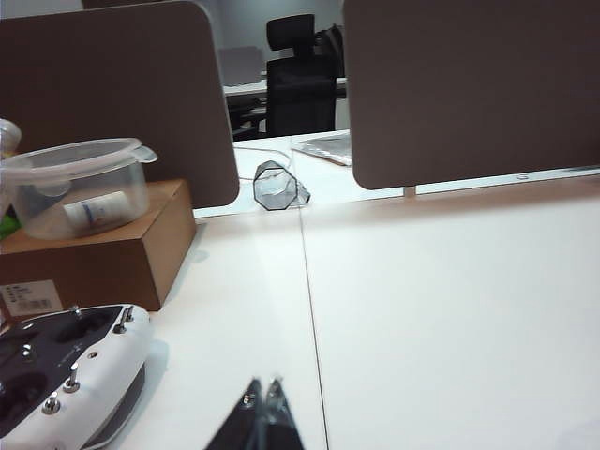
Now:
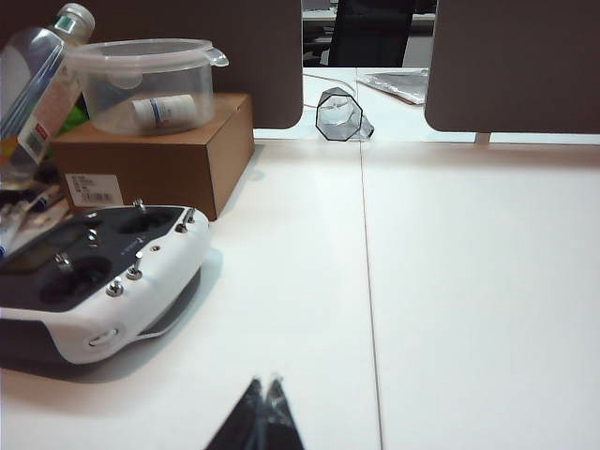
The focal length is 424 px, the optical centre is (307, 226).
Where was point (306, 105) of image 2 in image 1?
[244, 178]
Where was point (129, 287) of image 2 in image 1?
[67, 401]
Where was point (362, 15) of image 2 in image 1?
[292, 86]
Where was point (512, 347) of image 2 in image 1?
[454, 394]
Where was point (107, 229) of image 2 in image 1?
[43, 340]
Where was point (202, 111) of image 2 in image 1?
[137, 204]
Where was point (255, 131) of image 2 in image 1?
[195, 211]
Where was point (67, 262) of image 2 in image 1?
[0, 383]
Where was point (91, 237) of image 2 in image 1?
[25, 353]
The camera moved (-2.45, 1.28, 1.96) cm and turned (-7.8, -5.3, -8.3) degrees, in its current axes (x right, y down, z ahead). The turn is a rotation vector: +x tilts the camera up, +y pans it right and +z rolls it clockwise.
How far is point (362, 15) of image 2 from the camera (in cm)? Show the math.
Match in image 1: (292, 86)
Lens distortion: small
Without the rotation = (292, 86) rotated by (7.8, 5.3, 8.3) degrees = (357, 20)
Parallax in x = 357 - 362 = -5 px, too small to triangulate
Depth: about 235.7 cm
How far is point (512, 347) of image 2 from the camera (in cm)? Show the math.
Match in image 1: (454, 394)
Lens distortion: small
Without the rotation = (454, 394) rotated by (7.8, 5.3, 8.3) degrees = (470, 356)
Parallax in x = 470 - 512 = -42 px
Pixels from centre = 470 - 307 = 163 px
Depth = (focal length * move right - pixels from centre * move ahead) / parallax = (424 * (-2.45) - 163 * 1.96) / (-42) = (-1038.8 - 319.48) / (-42) = -1358.28 / (-42) = 32.3 cm
